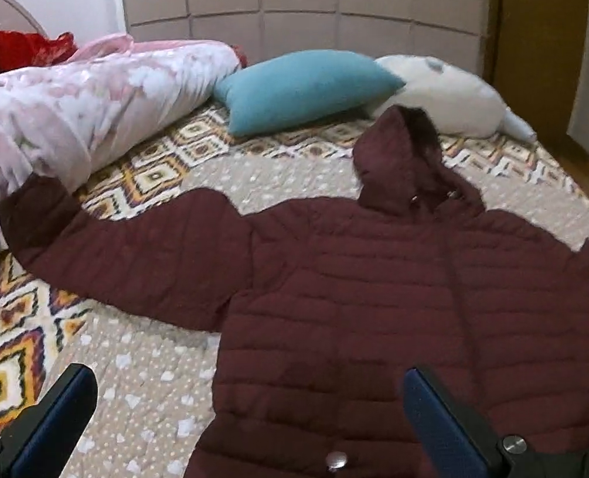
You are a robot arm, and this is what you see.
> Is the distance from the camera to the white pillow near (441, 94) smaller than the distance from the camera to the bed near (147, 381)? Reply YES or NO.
NO.
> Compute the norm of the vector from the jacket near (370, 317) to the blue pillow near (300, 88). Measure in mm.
Roughly 603 millimeters in a straight line.
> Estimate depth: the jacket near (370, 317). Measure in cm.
37.1 centimeters.
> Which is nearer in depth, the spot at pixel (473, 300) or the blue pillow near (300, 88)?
Closer: the spot at pixel (473, 300)
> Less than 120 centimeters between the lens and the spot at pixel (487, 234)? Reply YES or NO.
YES.
